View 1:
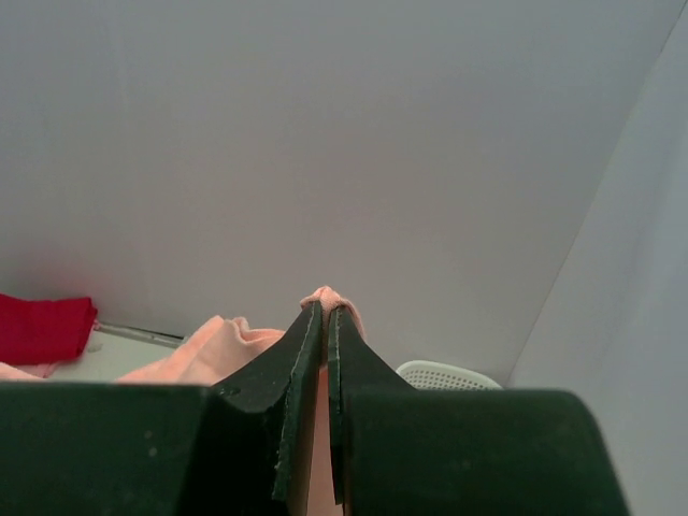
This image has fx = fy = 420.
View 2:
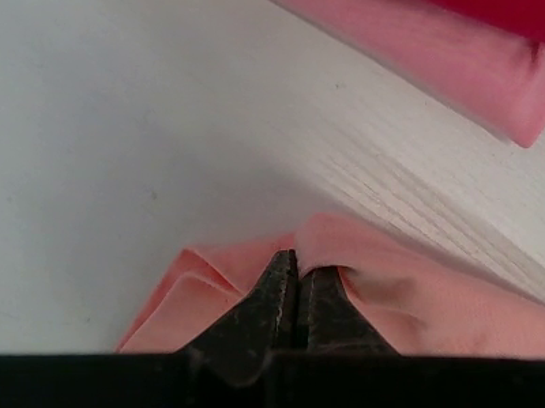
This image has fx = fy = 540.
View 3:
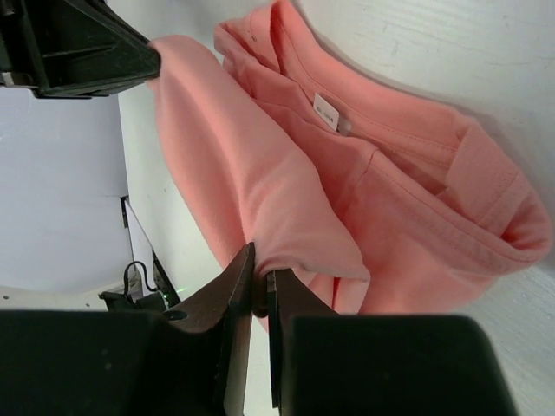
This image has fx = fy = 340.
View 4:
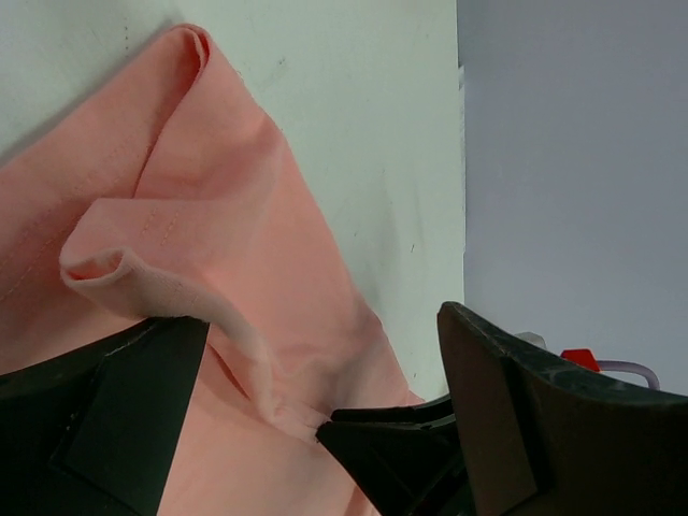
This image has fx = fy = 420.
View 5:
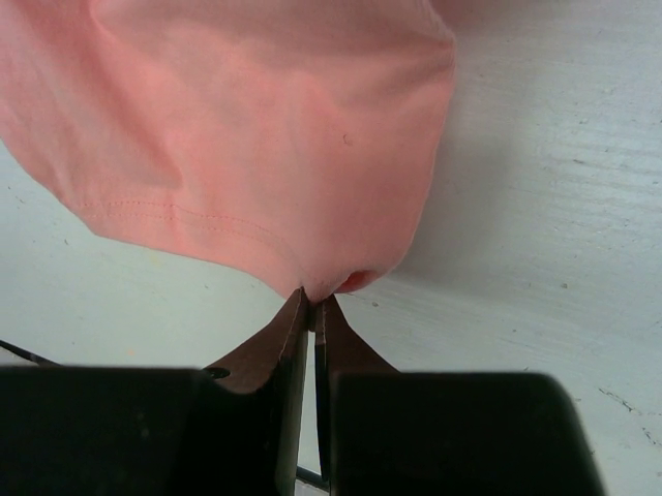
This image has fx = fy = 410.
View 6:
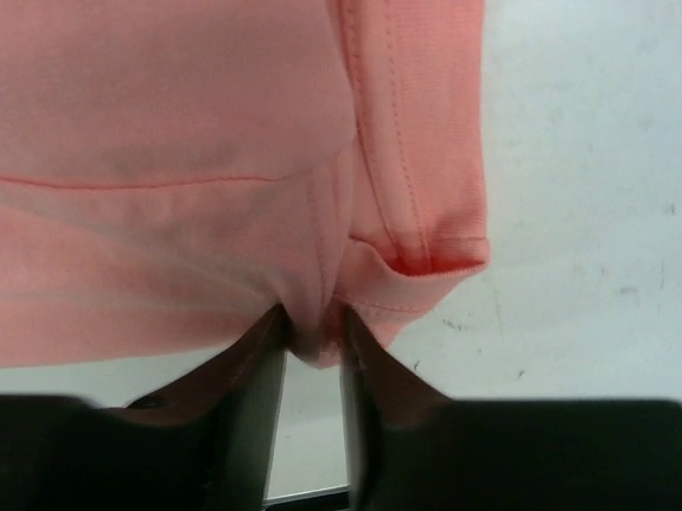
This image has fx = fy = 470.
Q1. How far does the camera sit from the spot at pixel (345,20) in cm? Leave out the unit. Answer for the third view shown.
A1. 18.5

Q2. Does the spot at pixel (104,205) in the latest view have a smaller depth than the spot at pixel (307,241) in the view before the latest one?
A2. yes

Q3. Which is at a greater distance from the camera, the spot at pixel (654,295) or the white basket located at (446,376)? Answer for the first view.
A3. white basket located at (446,376)

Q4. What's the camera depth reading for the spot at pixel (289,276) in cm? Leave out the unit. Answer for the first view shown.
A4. 87.2

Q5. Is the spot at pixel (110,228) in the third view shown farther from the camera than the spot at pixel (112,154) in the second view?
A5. yes

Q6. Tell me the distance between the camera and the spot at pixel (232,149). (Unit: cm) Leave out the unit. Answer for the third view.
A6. 17.1

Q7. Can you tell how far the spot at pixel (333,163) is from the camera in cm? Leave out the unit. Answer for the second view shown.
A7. 17.5

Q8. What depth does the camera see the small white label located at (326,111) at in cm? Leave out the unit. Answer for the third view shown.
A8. 19.9

